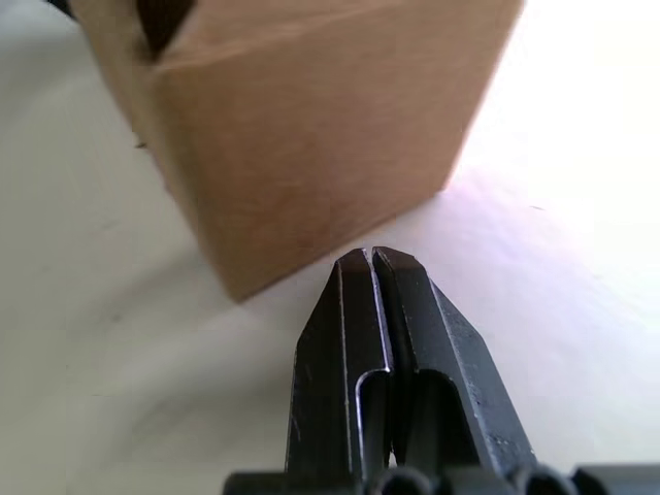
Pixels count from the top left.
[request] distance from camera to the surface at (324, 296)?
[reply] 8.4 centimeters
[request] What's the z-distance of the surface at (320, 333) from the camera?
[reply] 7.2 centimeters
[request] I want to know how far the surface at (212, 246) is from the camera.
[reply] 7.8 centimeters
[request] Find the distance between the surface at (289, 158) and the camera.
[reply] 6.8 centimeters
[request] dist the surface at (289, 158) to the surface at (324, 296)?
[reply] 3.0 centimeters
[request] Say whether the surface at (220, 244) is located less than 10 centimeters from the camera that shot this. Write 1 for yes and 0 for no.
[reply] 1
